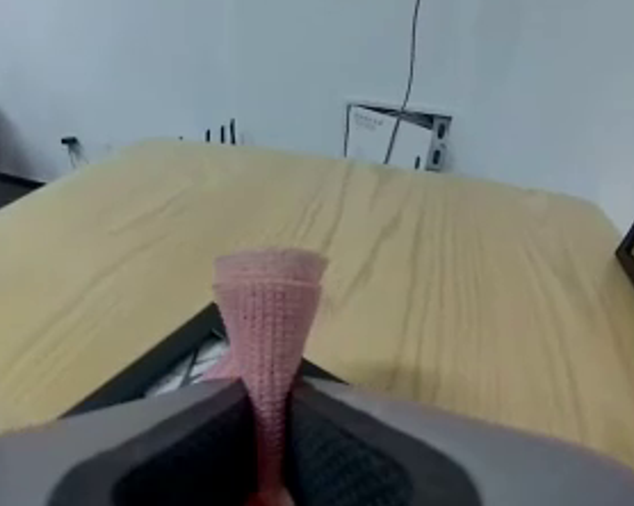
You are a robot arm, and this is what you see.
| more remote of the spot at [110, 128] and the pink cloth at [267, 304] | The spot at [110, 128] |
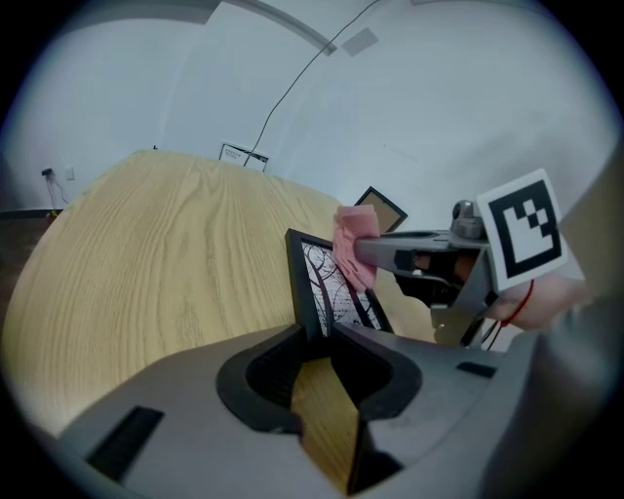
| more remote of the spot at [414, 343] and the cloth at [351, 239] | The cloth at [351, 239] |
